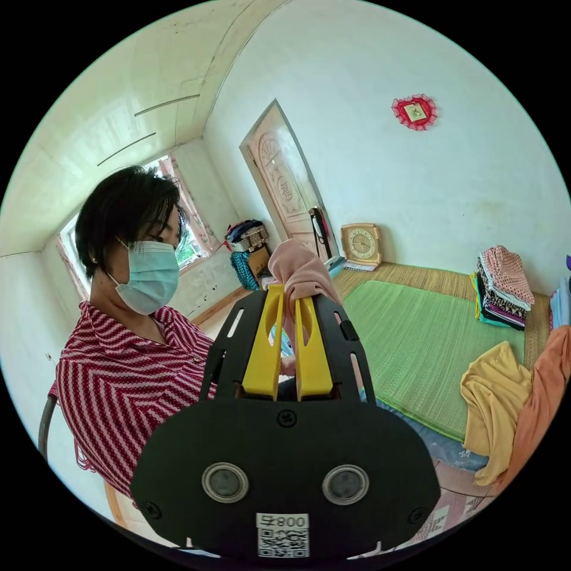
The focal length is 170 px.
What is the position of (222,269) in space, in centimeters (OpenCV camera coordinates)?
(-111.9, -35.6, 273.6)

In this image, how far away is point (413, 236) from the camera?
888 millimetres

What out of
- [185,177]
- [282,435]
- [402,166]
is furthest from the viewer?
[185,177]

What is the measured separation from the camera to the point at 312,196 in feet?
4.466

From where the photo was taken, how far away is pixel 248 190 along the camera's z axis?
2036mm

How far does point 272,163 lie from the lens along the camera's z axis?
1.462m

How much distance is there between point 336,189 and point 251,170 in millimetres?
1223

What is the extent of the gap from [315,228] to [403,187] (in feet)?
2.780

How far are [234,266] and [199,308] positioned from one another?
969mm

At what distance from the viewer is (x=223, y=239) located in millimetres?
2584

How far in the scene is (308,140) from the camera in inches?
39.24

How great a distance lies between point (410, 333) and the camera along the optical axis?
0.646 meters

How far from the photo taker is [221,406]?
0.046 meters

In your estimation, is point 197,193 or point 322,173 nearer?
point 322,173

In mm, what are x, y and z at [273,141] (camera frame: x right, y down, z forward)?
(-134, -1434, 1236)

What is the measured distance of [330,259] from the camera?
1.405m

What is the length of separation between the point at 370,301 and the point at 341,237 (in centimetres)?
63.0

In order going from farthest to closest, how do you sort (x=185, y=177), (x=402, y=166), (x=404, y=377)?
(x=185, y=177) → (x=402, y=166) → (x=404, y=377)

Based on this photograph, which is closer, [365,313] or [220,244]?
[365,313]

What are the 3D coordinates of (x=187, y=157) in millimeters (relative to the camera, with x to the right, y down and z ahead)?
(-1616, -2145, 1895)

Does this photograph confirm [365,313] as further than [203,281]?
No

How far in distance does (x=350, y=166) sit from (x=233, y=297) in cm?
265.3

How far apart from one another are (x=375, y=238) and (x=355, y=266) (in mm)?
278
